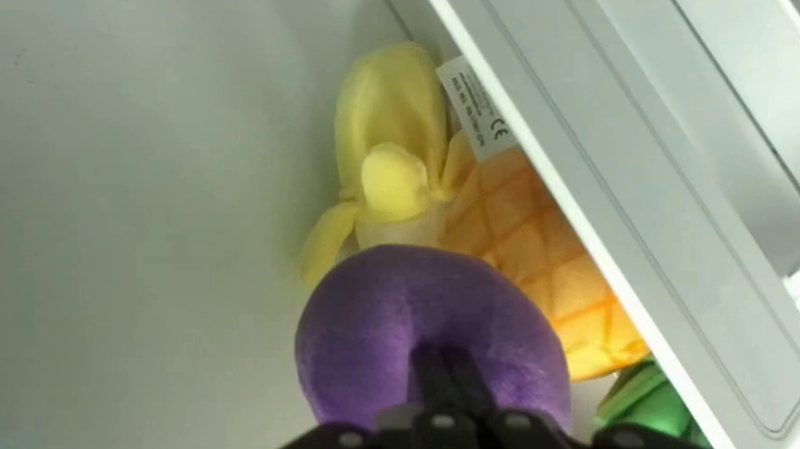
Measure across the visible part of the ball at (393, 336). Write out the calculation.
Physical span: about 6.9 cm
Endpoints: (295, 335), (558, 339)
Span in pixels = sqrt((558 - 295)^2 + (339 - 335)^2) = 263 px
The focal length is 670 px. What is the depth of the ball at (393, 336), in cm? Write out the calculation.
Depth = focal length * physical span / span in pixels = 670 * 6.9 / 263 = 17.6 cm
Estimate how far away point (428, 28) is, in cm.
31.7
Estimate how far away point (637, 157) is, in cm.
23.4
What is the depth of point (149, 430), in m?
0.297
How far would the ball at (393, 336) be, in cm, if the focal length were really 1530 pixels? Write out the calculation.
Depth = focal length * physical span / span in pixels = 1530 * 6.9 / 263 = 40.1 cm
